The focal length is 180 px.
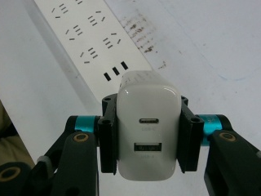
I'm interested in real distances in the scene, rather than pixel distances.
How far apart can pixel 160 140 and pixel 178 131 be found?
0.010 meters

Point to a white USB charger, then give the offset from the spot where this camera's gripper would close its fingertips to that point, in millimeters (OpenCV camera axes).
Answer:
[148,132], offset (3, 11, -26)

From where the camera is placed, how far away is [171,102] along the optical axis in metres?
0.084

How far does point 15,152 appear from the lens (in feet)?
1.265

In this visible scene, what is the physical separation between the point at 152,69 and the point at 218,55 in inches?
4.02

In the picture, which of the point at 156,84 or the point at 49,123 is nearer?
the point at 156,84

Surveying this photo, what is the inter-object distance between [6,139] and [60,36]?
11.82 inches

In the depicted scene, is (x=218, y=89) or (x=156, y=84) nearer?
(x=156, y=84)

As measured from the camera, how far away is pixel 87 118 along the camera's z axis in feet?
0.286

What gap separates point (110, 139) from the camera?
0.256ft

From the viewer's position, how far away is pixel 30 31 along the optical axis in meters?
0.285

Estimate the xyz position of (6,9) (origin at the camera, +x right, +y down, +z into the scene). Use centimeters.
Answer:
(-21.0, -15.0, 29.2)

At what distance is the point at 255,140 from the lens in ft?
0.829

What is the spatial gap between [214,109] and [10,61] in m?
0.325

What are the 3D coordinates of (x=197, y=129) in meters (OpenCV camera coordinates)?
(0.029, 0.014, 0.079)

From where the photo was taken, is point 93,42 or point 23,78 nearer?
point 93,42

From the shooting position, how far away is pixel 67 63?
27.6 cm

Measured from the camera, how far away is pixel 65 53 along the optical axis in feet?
0.912
